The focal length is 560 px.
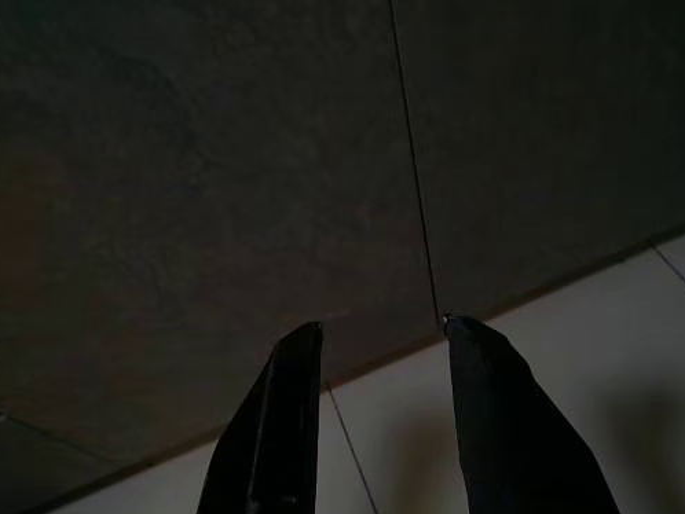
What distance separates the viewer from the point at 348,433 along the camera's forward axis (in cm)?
83.5

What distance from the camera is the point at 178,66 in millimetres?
372

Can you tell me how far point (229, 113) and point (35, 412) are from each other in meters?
0.443

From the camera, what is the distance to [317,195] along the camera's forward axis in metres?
0.516

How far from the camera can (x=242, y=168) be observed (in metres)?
0.460

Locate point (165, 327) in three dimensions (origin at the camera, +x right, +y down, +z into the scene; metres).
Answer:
(-0.187, 0.074, 0.590)

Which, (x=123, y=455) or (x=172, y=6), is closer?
(x=172, y=6)

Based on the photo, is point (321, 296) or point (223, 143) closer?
point (223, 143)

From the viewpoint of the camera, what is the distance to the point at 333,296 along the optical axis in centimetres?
65.8

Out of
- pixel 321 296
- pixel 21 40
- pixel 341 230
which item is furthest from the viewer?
pixel 321 296

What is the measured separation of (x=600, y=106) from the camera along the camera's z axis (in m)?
0.559

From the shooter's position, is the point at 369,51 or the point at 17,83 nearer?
the point at 17,83

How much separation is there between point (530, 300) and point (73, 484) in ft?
2.466

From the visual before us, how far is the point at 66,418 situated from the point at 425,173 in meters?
0.506

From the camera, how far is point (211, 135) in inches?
16.68

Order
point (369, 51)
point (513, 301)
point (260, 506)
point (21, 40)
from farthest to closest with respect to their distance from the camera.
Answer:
point (513, 301), point (369, 51), point (21, 40), point (260, 506)

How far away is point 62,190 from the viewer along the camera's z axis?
1.364ft

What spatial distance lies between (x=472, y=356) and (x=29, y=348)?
557 millimetres

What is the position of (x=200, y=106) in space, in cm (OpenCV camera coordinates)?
(-10.3, -11.0, 40.2)

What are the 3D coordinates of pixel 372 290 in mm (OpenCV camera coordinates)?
(36, 39, 676)

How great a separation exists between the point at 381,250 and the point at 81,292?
0.306 m

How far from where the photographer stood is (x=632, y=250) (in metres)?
0.924
